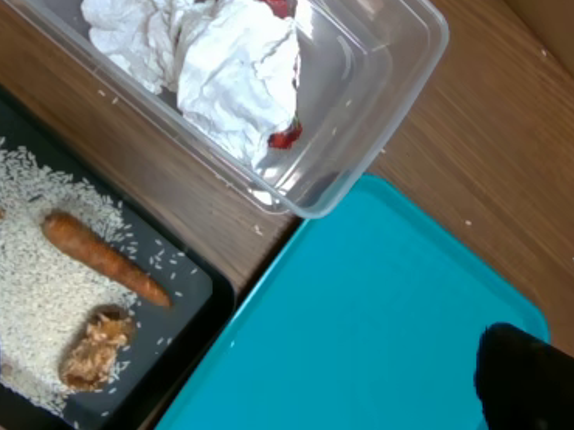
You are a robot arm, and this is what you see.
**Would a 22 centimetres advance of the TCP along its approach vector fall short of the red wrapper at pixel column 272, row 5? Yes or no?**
Yes.

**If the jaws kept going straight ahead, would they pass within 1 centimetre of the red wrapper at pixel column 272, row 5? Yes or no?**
No.

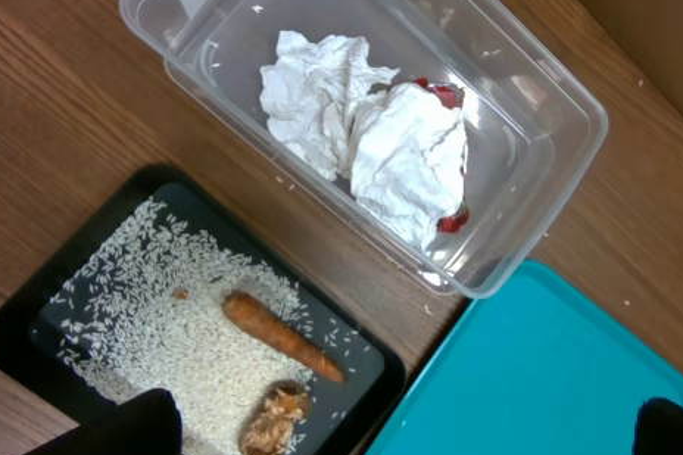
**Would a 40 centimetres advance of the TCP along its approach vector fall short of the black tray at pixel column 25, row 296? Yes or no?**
No.

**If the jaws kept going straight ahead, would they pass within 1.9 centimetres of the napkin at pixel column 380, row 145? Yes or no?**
No.

